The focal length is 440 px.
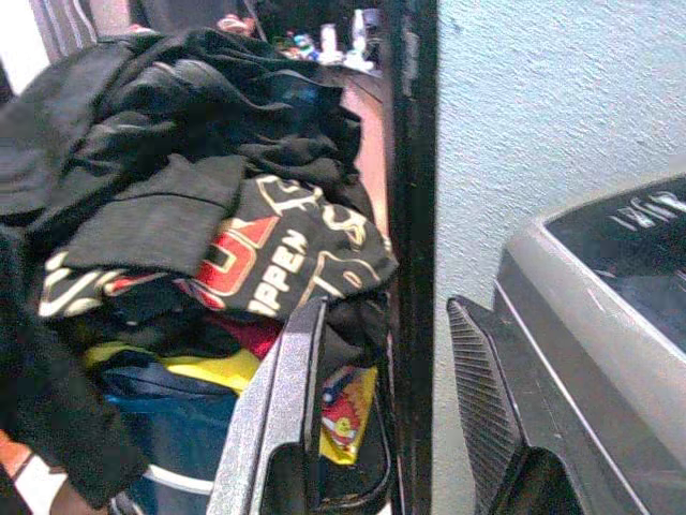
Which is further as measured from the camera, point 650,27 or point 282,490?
point 650,27

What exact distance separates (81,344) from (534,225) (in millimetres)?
318

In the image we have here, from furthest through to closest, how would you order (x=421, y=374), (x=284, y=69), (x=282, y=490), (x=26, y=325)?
(x=421, y=374) → (x=284, y=69) → (x=26, y=325) → (x=282, y=490)

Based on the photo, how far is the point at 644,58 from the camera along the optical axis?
392 mm

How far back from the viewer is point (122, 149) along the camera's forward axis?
0.290m

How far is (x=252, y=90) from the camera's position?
1.135ft

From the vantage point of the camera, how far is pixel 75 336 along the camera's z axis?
0.967 ft

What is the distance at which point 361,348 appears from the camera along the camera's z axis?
1.062 feet

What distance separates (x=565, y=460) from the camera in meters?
0.064

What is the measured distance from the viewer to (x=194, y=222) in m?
0.265

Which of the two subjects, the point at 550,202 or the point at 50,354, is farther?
the point at 550,202

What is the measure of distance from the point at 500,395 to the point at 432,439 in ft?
2.018

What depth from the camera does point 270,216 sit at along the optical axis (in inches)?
11.82

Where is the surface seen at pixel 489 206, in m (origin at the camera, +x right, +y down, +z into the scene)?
(0.151, -0.046, 0.450)

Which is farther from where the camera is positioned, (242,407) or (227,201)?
(227,201)

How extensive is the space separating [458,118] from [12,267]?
36.8cm

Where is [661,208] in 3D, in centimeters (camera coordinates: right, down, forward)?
(17.8, -2.4, 24.3)

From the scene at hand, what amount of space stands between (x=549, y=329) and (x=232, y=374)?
0.204 meters

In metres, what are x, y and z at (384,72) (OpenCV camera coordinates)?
(0.041, -0.181, 0.441)

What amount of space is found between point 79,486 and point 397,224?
36.0 centimetres

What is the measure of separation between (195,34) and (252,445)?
1.141ft

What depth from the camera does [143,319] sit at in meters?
0.280

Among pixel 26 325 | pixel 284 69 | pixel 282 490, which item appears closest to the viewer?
pixel 282 490
